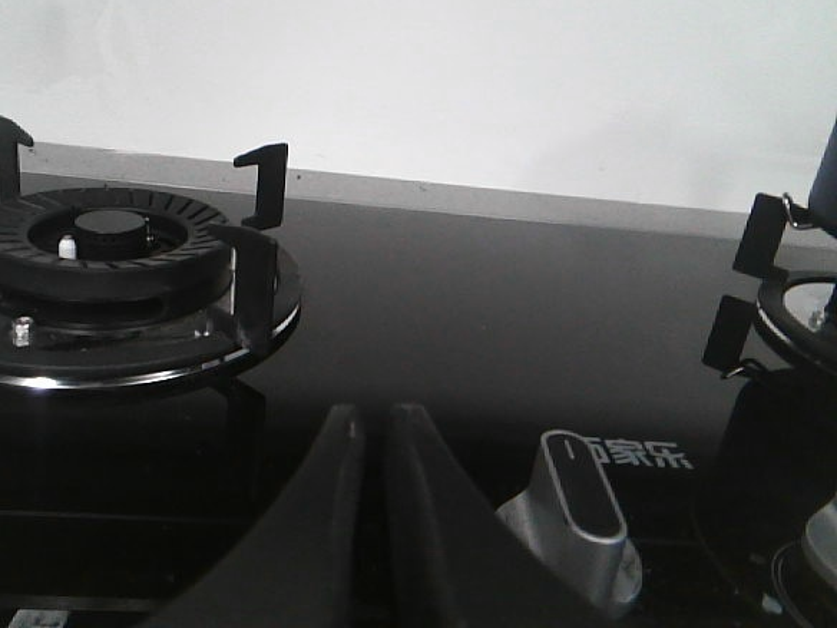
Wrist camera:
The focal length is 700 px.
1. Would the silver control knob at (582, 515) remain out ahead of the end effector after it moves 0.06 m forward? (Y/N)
N
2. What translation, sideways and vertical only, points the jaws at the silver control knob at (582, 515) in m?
right: 0.052 m, then down: 0.051 m
